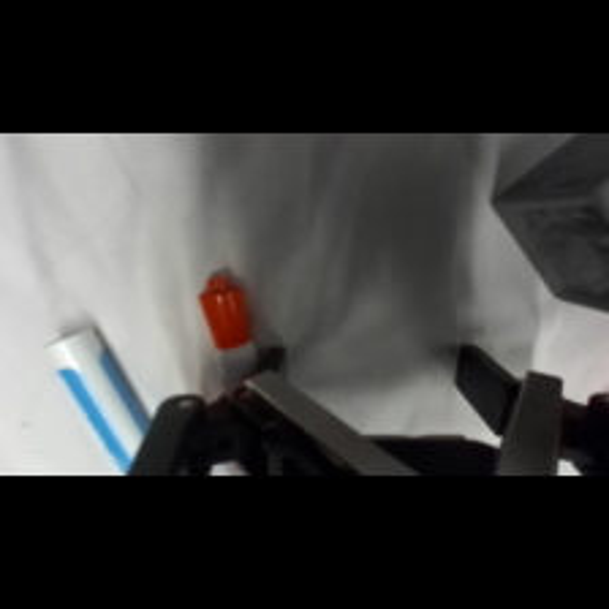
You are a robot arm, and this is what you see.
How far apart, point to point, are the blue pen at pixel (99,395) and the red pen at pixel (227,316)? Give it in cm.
6.5
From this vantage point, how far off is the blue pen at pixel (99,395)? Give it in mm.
141
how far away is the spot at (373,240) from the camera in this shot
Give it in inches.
5.4
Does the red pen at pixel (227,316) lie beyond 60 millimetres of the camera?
Yes.
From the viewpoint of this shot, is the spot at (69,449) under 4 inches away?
No.
